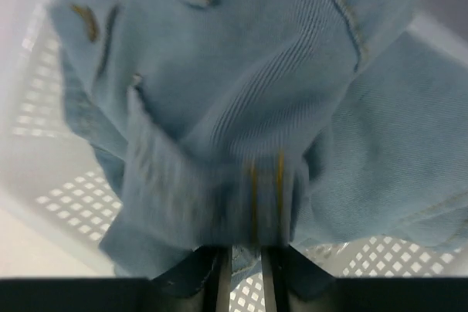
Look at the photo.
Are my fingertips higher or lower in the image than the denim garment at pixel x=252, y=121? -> lower
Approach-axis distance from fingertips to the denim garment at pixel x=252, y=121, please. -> approx. 0.9 centimeters
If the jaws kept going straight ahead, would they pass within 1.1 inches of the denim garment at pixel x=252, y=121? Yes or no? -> no
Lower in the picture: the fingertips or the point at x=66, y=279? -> the point at x=66, y=279
